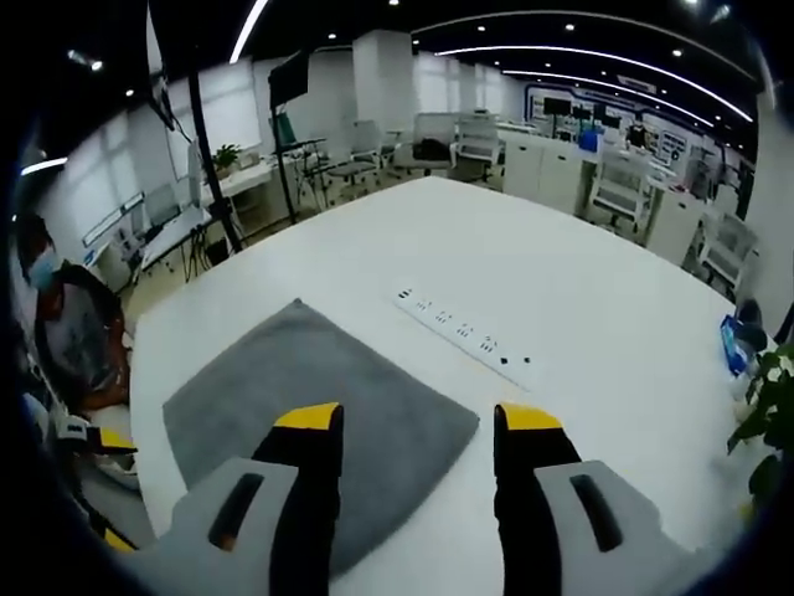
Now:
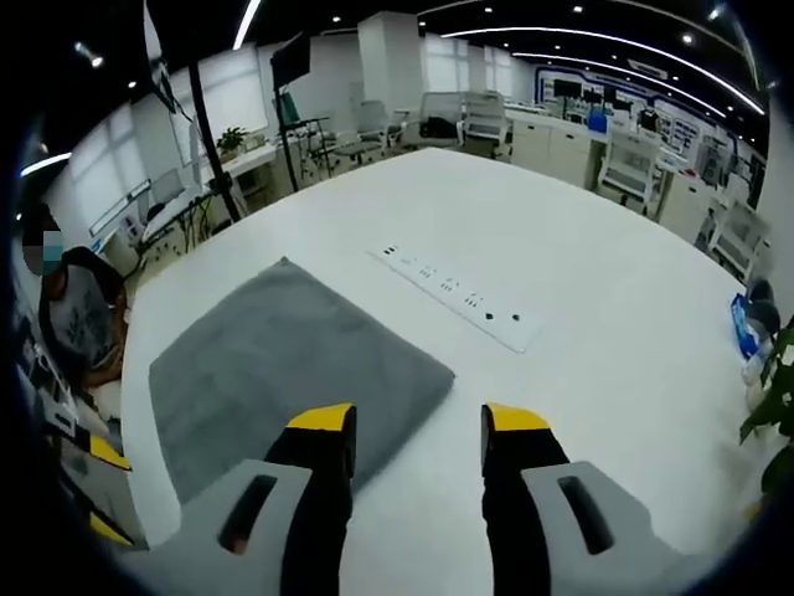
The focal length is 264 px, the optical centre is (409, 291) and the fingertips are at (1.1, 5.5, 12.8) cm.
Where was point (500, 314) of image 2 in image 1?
[514, 358]
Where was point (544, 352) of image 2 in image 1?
[552, 390]
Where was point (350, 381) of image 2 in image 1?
[377, 431]
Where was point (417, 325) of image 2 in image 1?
[439, 372]
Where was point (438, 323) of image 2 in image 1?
[458, 369]
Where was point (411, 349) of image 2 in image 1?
[435, 396]
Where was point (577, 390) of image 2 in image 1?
[581, 421]
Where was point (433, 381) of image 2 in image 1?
[458, 427]
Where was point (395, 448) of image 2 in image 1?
[421, 498]
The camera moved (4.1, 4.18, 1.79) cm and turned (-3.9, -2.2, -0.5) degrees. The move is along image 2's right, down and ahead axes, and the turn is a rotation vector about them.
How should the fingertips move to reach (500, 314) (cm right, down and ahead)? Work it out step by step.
In image 1: (514, 358)
Lens distortion: too large to triangulate
Depth by eye ≈ 31.8 cm
Right of the camera ≈ 11.4 cm
Down from the camera ≈ 3.0 cm
From the fingertips = (right, down, depth) - fingertips = (11.4, 3.0, 31.8) - (1.1, 5.5, 12.8) = (10.3, -2.5, 19.0) cm
Between the fingers? no
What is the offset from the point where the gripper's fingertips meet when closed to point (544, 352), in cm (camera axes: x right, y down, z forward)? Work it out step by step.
In image 1: (552, 390)
Lens distortion: too large to triangulate
Depth by eye ≈ 27.0 cm
Right of the camera ≈ 15.4 cm
Down from the camera ≈ 7.0 cm
From the fingertips = (right, down, depth) - fingertips = (15.4, 7.0, 27.0) - (1.1, 5.5, 12.8) = (14.3, 1.5, 14.2) cm
Between the fingers? no
